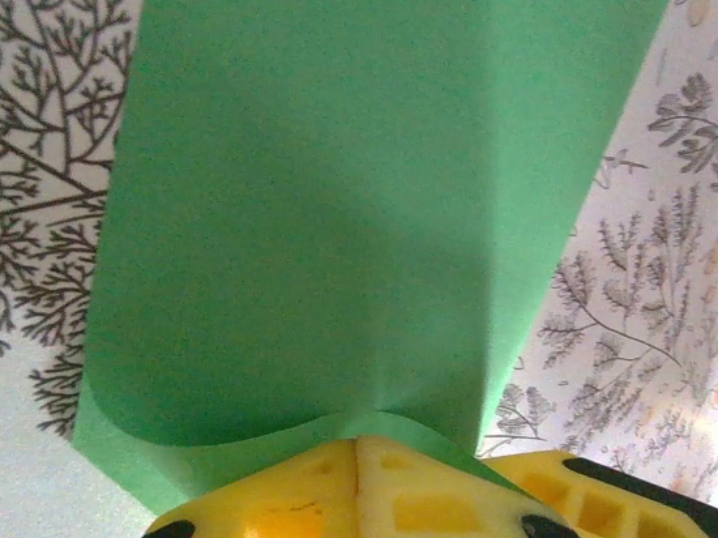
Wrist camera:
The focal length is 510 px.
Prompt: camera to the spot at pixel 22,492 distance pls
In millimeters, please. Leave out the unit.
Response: 69

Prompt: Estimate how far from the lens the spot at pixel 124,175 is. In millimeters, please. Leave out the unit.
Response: 64

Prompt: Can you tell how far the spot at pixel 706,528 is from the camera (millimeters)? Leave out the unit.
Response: 105

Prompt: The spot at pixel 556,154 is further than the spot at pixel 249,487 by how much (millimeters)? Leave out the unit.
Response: 43

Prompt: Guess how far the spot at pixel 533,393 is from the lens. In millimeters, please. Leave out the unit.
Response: 145

